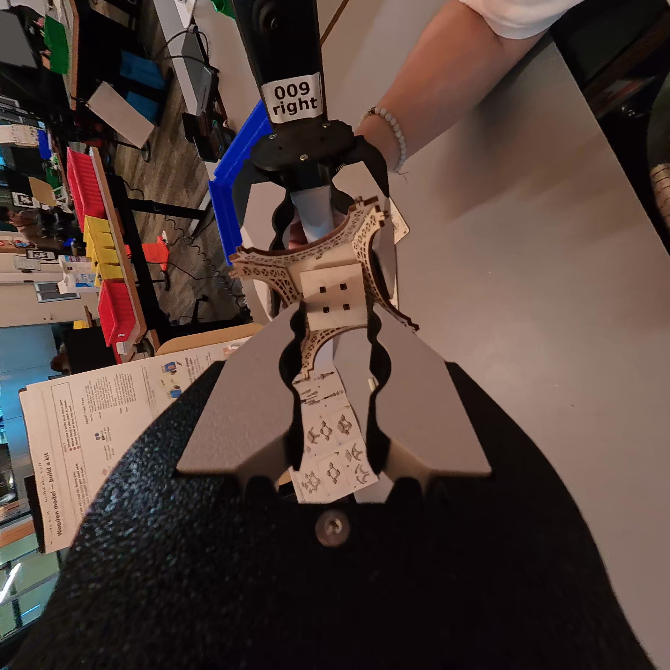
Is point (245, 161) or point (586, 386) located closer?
point (245, 161)

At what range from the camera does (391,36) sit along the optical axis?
1.411 ft

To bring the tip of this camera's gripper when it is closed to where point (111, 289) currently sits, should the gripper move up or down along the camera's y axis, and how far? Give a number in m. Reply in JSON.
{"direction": "up", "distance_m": 0.243}

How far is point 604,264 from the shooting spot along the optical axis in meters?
0.307

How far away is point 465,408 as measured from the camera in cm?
7.8

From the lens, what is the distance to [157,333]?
1.690 meters

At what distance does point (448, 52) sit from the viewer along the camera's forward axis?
276mm

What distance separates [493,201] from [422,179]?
0.115 m

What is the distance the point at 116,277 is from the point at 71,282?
0.398 meters

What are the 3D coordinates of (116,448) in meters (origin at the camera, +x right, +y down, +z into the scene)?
(-0.400, 0.207, 0.513)

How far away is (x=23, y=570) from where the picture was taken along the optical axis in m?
4.086

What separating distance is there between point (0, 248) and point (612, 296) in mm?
7851

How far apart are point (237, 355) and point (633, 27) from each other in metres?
0.502

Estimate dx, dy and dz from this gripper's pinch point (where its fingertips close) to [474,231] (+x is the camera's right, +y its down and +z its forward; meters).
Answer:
(0.194, -0.129, 0.237)

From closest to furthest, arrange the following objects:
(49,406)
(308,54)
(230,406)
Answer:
(230,406) → (308,54) → (49,406)

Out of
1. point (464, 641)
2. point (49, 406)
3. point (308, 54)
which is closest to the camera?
point (464, 641)

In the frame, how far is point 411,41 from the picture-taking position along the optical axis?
41.0 centimetres

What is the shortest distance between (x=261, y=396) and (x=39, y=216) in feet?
8.859

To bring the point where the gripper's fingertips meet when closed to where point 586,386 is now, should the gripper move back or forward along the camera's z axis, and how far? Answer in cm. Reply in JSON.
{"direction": "forward", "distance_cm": 17.9}

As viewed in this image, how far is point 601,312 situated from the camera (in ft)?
1.031

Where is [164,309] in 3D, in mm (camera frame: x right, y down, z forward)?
(-2188, -334, 3616)

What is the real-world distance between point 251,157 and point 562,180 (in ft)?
1.130

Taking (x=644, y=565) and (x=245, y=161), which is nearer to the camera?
(x=245, y=161)

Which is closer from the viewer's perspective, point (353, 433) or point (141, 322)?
point (353, 433)

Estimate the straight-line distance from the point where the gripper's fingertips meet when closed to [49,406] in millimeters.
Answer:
640

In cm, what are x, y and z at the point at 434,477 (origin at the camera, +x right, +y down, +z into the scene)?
(2.2, 3.2, 6.3)

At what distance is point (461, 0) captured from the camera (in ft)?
0.875
